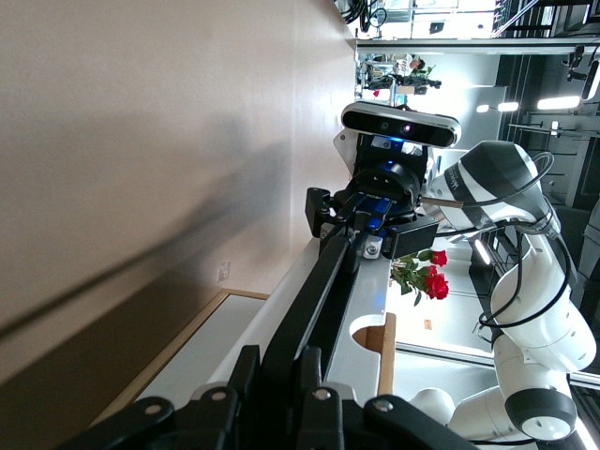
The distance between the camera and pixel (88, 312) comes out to 24 cm.
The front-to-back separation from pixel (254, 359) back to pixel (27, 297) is 5 cm.
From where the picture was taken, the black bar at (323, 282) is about 20 cm away.
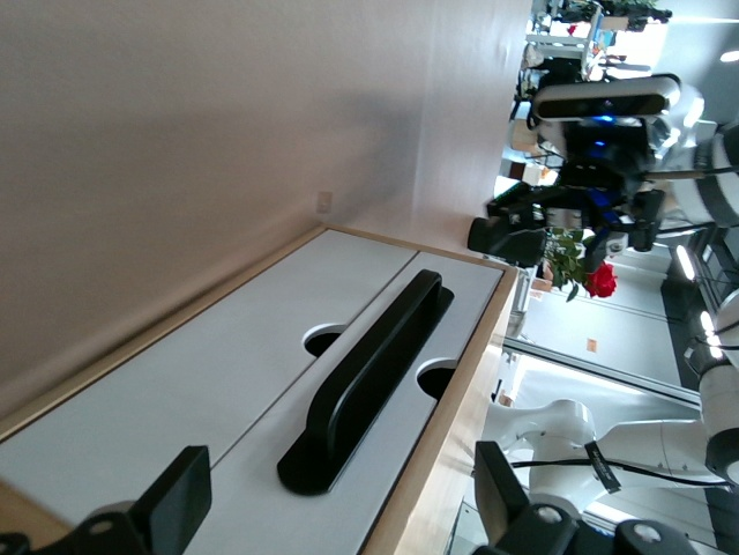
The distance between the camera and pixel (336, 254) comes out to 42 cm.
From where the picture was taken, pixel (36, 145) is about 21 cm away.
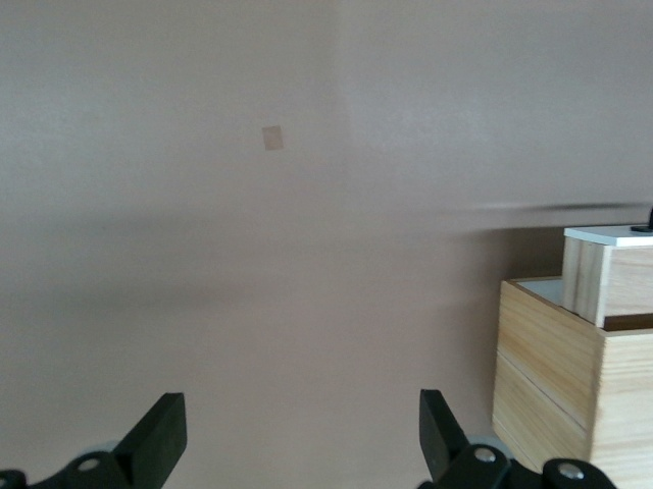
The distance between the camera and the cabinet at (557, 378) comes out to 47 cm.
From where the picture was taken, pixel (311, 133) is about 52 cm away.
